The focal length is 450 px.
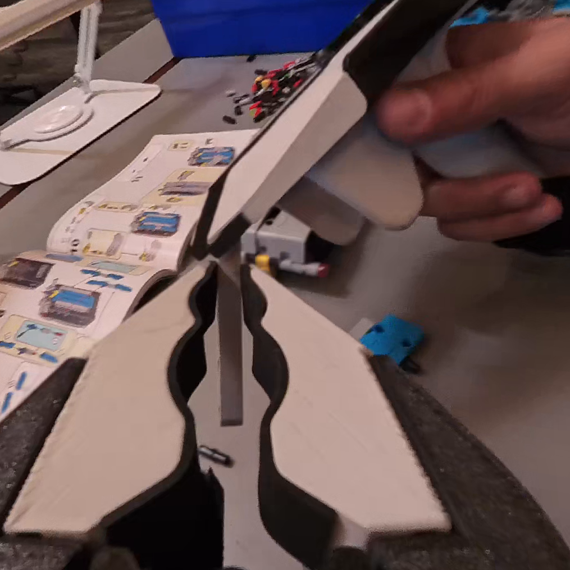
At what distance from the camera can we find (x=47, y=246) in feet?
1.154

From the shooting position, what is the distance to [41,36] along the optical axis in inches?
139.59

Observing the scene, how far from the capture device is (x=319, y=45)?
0.550 meters

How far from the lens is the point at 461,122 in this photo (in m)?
0.161

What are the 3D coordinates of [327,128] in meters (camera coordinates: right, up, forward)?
(0.011, 0.046, 0.140)

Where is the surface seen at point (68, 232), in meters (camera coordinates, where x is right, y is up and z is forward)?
(-0.176, 0.041, 0.349)

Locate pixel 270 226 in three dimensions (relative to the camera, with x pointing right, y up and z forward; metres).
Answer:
(-0.011, 0.034, 0.273)

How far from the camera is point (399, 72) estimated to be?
14.5cm

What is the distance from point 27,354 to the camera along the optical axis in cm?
26.4

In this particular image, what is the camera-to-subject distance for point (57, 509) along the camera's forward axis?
0.060m

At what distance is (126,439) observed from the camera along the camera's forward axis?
0.072 meters

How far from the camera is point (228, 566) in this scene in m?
0.179
